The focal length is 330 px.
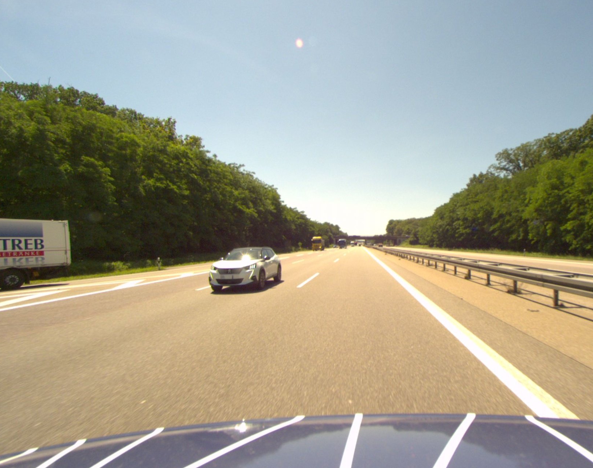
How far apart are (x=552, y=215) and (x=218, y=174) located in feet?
159

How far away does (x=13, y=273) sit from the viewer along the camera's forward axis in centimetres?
1838

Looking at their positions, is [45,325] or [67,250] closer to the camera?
[45,325]

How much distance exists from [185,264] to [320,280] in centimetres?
2439

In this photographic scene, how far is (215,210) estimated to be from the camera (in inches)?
2001

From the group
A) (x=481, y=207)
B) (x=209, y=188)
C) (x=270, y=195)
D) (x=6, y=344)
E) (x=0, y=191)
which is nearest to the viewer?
(x=6, y=344)

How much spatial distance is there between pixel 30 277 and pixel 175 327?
15.3 m

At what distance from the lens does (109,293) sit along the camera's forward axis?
1459cm

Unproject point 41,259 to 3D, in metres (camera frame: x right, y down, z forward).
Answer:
(-12.24, 1.37, 19.25)

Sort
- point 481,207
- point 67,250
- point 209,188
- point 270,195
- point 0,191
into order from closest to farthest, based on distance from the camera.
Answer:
point 67,250, point 0,191, point 209,188, point 481,207, point 270,195

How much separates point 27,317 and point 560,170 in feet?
179

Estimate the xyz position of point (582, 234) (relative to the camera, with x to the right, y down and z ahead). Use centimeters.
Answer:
(3562, 1, 3520)

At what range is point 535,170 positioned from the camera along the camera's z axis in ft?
173

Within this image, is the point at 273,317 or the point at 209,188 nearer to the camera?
the point at 273,317

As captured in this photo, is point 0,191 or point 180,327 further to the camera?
point 0,191

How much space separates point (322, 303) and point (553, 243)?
47913mm

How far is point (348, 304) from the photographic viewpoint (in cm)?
892

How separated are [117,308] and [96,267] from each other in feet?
69.9

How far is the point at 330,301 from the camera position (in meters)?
9.64

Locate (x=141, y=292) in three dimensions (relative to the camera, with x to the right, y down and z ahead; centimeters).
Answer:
(-586, 235, 1447)

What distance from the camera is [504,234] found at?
6104 cm

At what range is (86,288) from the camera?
1710cm

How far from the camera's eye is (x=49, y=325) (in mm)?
8860
